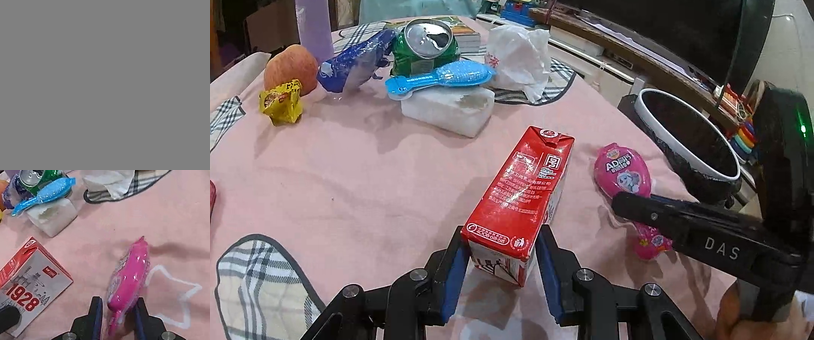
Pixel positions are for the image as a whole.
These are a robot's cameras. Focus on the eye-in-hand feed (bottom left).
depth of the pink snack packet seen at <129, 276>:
4.2 inches
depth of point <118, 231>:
7.3 inches
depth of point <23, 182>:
9.6 inches
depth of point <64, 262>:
7.4 inches
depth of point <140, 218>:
7.3 inches
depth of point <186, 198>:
6.9 inches
